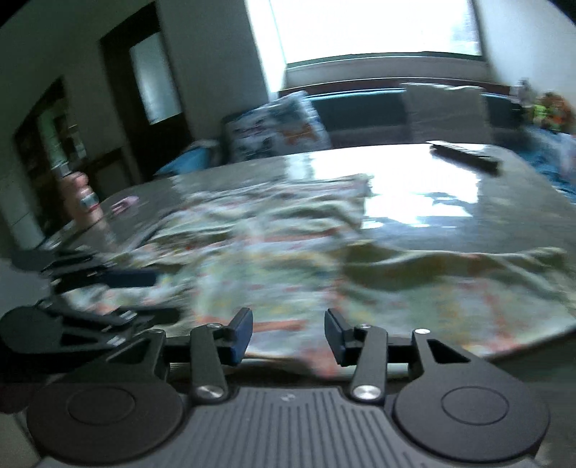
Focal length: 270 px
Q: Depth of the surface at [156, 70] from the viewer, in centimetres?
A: About 206.7 centimetres
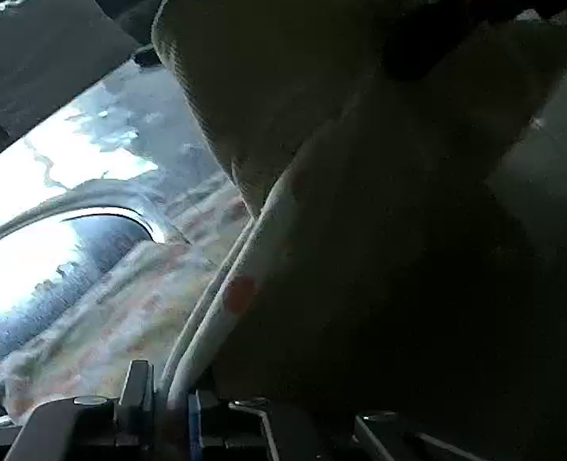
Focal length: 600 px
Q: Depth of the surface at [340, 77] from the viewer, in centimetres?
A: About 18.6 centimetres
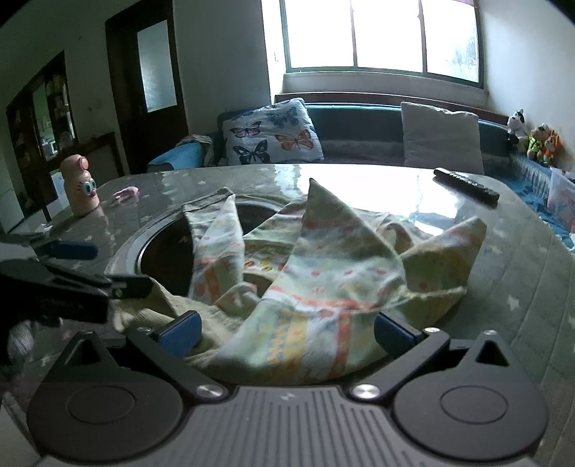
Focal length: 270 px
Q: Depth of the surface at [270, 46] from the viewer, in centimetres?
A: About 173.0 centimetres
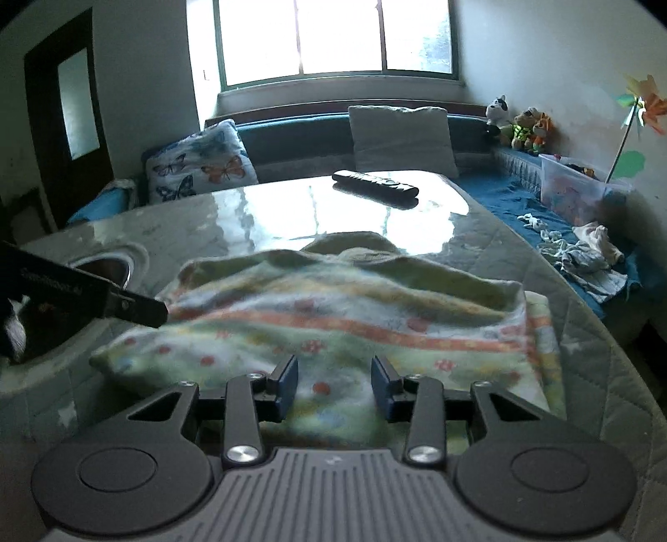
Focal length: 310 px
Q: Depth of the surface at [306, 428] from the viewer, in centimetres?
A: About 14.0 centimetres
